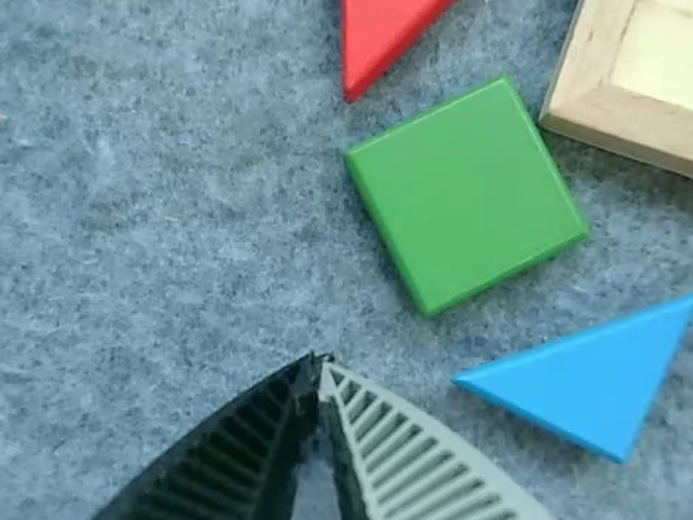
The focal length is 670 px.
1. Any idea how wide the green square is?
A: 14.1 centimeters
B: 7.0 centimeters
C: 3.4 centimeters
C
2. Distance of the light blue triangle @ column 591, row 374 relative to the green square @ column 466, row 195?
A: 34.3 centimeters
B: 4.0 centimeters
C: 16.8 centimeters
D: 8.2 centimeters
B
